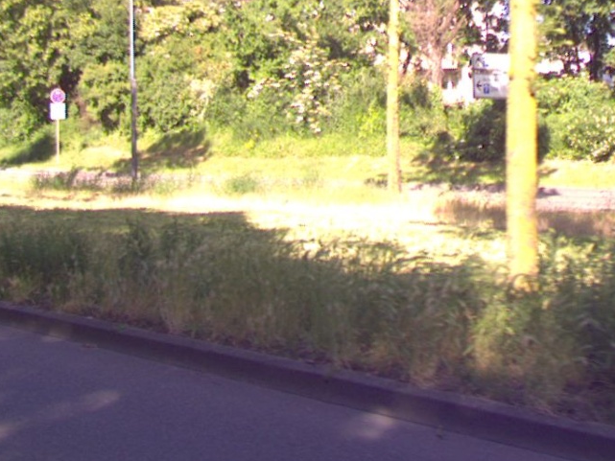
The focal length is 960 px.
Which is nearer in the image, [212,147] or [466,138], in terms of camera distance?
[466,138]

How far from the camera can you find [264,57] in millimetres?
39031

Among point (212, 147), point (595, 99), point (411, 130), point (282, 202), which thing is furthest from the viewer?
point (212, 147)

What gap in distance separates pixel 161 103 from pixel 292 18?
7.19 m

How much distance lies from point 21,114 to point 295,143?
22467 mm

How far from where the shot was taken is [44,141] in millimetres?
46927

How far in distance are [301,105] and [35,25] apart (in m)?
15.9

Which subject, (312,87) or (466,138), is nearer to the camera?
(466,138)

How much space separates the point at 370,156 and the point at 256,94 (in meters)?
6.10

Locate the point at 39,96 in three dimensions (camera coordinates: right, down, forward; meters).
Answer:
(-13.37, -6.62, 48.10)

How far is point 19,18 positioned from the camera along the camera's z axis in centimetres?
4817

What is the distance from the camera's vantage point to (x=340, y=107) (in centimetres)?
3519

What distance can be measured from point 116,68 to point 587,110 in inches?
954

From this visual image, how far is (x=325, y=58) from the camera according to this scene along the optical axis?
36.8 metres

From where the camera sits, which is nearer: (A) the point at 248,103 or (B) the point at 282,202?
(B) the point at 282,202

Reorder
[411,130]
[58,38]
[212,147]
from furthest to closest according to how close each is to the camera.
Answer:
1. [58,38]
2. [212,147]
3. [411,130]

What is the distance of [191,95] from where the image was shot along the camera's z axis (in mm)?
40832

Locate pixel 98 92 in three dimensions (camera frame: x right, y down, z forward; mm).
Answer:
(-9469, -6133, 43418)

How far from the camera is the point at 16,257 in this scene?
851 centimetres

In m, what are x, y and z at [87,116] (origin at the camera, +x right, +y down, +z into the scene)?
(-10.69, -5.47, 46.98)

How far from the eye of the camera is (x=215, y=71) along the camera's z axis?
42.5m

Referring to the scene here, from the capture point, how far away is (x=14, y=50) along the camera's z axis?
5213 centimetres

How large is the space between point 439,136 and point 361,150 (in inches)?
113
